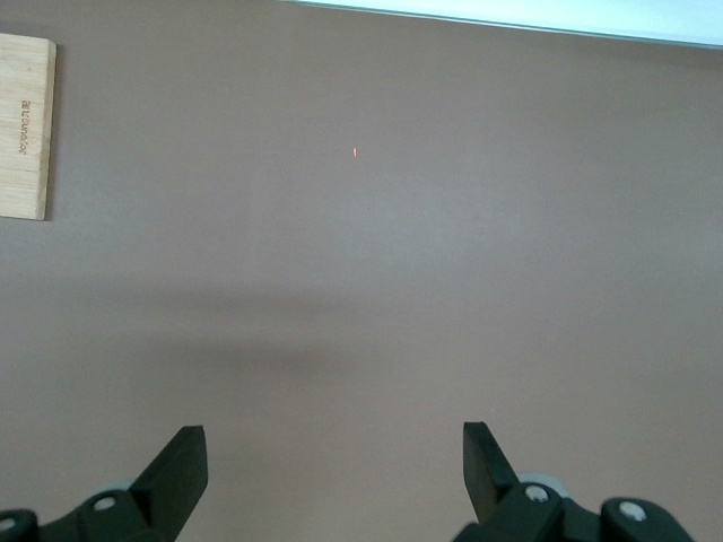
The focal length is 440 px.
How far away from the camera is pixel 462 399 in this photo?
2.010 feet

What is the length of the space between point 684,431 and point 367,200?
56.0 centimetres

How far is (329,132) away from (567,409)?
512 millimetres

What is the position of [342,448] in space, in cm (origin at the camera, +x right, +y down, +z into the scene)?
(-3.0, 24.7, 61.1)

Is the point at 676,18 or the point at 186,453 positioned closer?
the point at 186,453

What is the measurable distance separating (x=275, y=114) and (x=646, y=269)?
1.842 ft

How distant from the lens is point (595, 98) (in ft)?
1.974

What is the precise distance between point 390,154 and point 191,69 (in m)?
0.294

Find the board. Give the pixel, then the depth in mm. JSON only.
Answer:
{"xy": [25, 124], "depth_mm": 573}

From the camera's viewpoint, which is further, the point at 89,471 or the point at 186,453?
the point at 89,471

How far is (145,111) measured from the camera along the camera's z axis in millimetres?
591

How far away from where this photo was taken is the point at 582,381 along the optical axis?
615mm

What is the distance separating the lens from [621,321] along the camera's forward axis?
61.4cm

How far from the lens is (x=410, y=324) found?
60.8cm

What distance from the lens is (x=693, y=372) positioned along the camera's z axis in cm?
61.8

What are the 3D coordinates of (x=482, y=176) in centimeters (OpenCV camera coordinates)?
(16.4, -13.3, 60.3)

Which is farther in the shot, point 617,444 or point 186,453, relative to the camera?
point 617,444

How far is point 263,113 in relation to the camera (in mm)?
594
